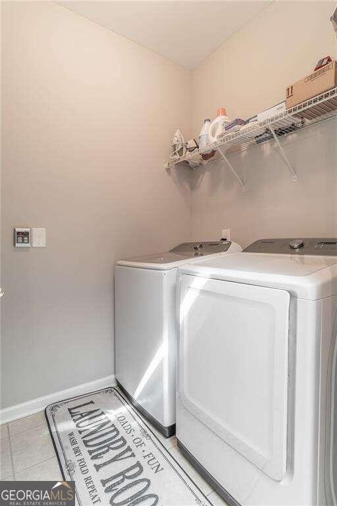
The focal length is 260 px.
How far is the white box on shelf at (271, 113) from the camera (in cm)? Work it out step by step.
Opposite edges: (257, 120), (285, 106)
Actual size ≈ 18.6 cm
Size in the image = √((285 - 257)² + (120 - 106)²) = 31 px
Depth = focal length × actual size / size in the image = 260 × 18.6 / 31 = 156.0 cm
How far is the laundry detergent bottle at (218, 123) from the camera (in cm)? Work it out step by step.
Opposite edges: (226, 109), (210, 141)
Actual size ≈ 27.0 cm
Size in the image = √((226 - 210)² + (141 - 109)²) = 36 px
Depth = focal length × actual size / size in the image = 260 × 27.0 / 36 = 195.0 cm
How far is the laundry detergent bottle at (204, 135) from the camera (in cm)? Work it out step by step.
Opposite edges: (204, 119), (202, 148)
Actual size ≈ 22.5 cm
Size in the image = √((204 - 202)² + (148 - 119)²) = 29 px
Depth = focal length × actual size / size in the image = 260 × 22.5 / 29 = 201.7 cm
